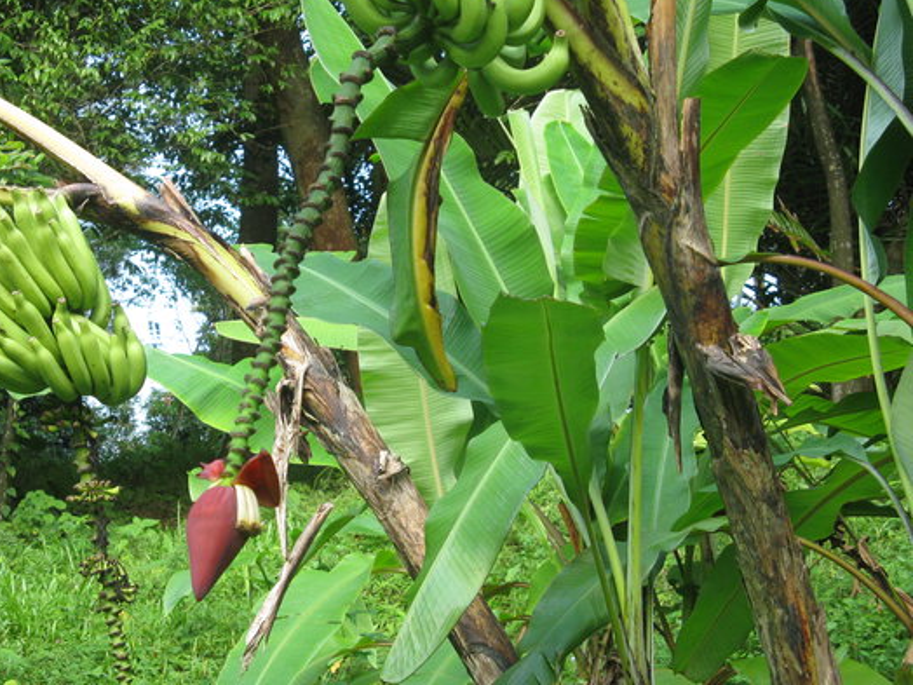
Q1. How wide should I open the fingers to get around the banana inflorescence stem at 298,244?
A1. About 0.03 metres.

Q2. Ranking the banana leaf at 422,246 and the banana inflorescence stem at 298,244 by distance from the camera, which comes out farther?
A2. My answer is the banana leaf.

